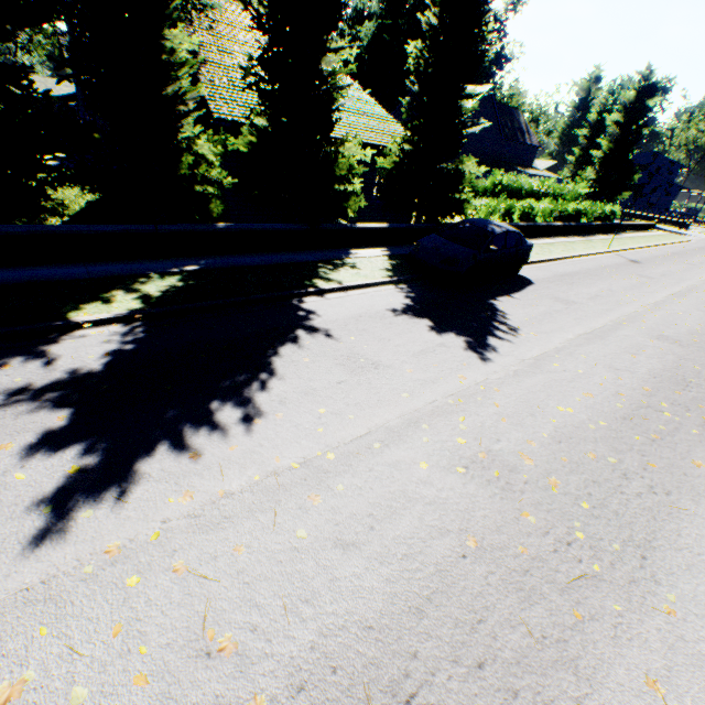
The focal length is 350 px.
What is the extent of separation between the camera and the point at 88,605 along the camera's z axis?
2.57 meters

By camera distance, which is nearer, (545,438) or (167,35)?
(545,438)

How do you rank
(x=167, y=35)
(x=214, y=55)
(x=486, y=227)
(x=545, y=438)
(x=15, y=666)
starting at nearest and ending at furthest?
(x=15, y=666)
(x=545, y=438)
(x=167, y=35)
(x=486, y=227)
(x=214, y=55)

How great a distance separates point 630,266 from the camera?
17125 mm

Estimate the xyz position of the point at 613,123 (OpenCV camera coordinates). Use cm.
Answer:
(3256, -2857, 4406)

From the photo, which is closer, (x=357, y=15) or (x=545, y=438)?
(x=545, y=438)

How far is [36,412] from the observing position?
4.12 metres

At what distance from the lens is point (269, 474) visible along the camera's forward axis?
3.78 metres

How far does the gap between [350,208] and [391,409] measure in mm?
9591

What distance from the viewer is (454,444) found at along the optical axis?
4551mm

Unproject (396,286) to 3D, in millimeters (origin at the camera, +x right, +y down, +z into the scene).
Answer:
(1214, -1829, 9836)

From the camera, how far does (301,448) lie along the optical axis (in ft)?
13.6

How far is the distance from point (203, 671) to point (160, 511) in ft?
4.50

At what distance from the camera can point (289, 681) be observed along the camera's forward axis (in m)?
2.35

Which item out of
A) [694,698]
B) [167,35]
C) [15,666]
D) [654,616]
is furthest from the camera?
[167,35]

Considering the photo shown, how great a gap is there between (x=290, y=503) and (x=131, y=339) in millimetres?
4114

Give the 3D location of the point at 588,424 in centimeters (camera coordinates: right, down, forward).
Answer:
(355, 108, 530)

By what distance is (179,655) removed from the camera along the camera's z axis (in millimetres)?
2391

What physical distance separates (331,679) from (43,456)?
3.45m

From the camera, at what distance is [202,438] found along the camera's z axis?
13.4 ft

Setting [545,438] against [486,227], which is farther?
[486,227]

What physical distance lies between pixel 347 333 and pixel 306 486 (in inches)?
146

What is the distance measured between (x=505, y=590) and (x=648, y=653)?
109 centimetres
